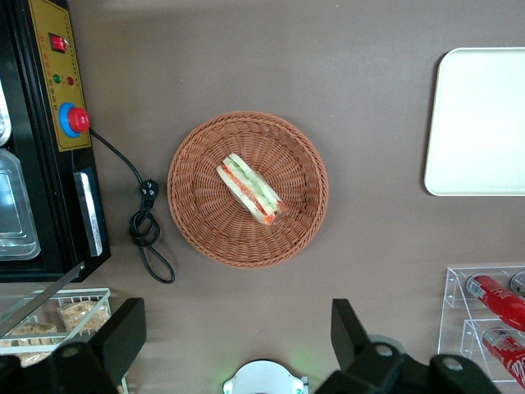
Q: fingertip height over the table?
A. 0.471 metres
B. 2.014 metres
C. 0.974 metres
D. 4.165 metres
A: A.
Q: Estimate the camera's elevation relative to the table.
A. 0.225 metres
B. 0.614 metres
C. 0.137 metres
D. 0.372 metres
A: B.
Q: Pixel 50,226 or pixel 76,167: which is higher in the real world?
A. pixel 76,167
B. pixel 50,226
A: B.
